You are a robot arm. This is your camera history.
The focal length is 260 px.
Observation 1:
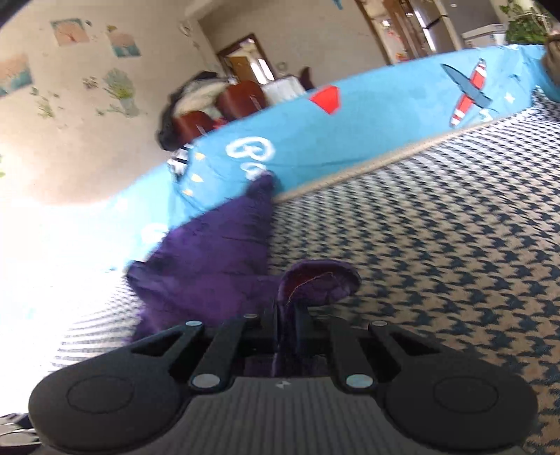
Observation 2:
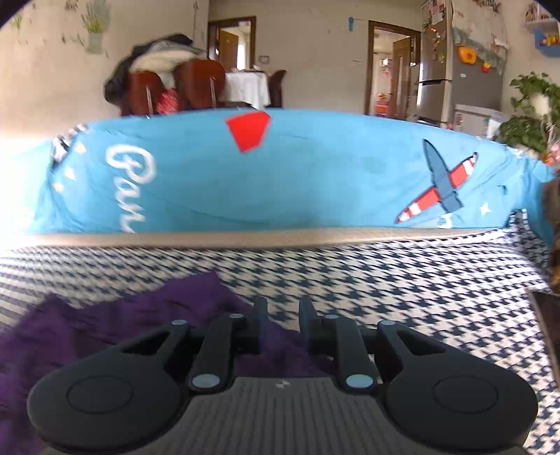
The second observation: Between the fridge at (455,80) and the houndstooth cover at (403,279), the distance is 217 centimeters.
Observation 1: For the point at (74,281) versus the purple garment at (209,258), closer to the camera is the purple garment at (209,258).
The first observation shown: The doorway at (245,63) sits 359 centimeters from the camera.
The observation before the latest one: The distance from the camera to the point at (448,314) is 16 centimeters.
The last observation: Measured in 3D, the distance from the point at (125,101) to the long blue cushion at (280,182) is 177 centimeters.
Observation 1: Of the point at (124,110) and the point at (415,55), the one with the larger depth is the point at (415,55).
